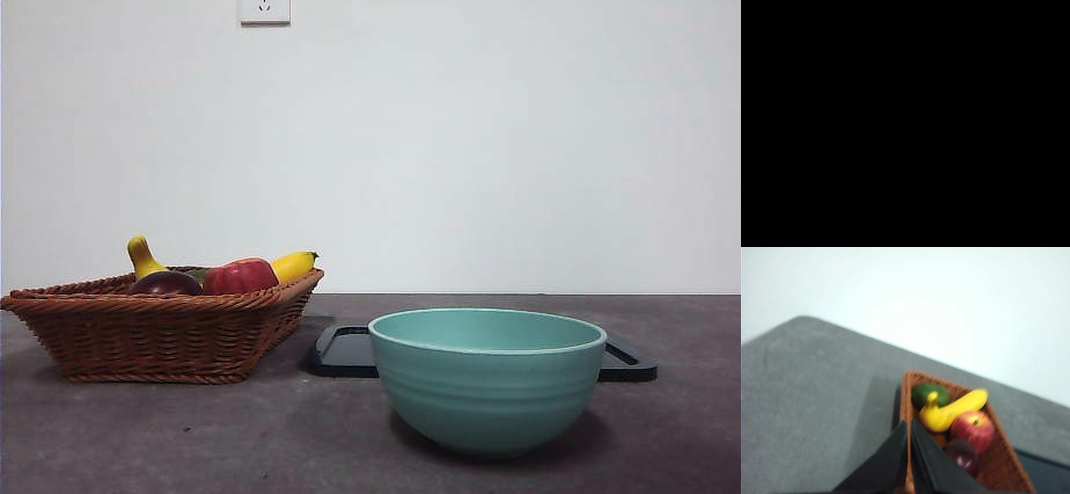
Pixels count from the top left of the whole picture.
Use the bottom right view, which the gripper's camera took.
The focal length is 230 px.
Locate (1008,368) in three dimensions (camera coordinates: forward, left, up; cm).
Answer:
(82.0, -34.7, 0.7)

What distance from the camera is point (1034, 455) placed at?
501mm

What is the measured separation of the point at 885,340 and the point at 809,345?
0.843 ft

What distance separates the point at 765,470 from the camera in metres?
0.27

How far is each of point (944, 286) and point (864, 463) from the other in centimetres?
68.5

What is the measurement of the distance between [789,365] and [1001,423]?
0.50 metres

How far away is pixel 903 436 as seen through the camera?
0.333ft

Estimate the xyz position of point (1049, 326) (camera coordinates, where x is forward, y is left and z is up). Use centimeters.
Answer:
(75.6, -45.0, 14.1)

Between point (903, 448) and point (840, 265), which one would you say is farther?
point (840, 265)

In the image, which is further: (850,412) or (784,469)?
(850,412)

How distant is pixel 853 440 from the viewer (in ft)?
1.18

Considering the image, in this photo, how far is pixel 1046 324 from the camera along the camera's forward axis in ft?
2.47

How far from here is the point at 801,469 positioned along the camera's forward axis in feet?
0.95

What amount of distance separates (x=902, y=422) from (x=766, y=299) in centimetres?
75.9

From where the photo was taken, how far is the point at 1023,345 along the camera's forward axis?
0.78 meters

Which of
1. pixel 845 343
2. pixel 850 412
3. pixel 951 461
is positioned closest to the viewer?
pixel 951 461

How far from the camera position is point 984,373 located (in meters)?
0.83
